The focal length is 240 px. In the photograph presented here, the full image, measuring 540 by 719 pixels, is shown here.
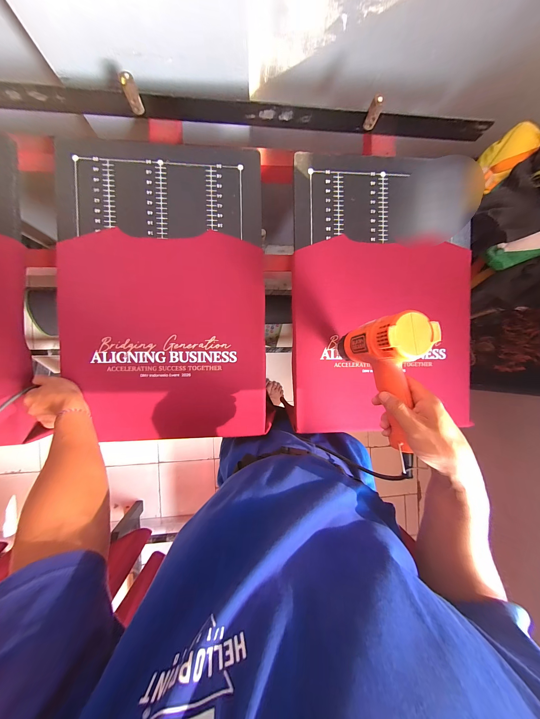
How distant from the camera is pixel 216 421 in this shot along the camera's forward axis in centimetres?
50.7

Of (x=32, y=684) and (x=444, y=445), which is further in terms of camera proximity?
(x=444, y=445)

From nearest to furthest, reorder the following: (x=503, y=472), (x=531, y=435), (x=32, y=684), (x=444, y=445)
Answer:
(x=32, y=684) → (x=444, y=445) → (x=531, y=435) → (x=503, y=472)

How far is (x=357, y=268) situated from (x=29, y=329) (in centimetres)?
178.8

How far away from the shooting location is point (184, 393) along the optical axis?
500 millimetres

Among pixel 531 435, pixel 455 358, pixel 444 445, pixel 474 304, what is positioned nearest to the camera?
pixel 444 445

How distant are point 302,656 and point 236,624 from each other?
0.050 metres

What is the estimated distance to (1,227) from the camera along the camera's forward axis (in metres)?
0.487

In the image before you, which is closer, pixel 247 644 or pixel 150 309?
pixel 247 644

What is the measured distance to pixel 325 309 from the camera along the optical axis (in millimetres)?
524

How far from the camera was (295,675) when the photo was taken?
0.514 ft

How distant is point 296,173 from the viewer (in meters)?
0.512

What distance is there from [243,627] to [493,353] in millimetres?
1404

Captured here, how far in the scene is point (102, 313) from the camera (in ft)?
1.592

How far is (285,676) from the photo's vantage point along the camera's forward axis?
15.6cm

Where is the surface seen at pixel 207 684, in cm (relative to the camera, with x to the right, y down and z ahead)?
(-3.9, 20.7, 15.3)

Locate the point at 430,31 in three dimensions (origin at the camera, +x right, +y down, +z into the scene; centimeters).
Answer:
(32.4, -66.2, 48.4)

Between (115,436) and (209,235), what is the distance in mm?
451

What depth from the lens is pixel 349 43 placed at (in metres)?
0.495

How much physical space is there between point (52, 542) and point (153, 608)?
0.452 ft

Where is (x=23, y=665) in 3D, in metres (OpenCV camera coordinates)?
(-0.170, 0.212, 0.166)

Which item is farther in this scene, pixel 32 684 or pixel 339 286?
pixel 339 286

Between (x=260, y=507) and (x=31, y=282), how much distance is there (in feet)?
5.835
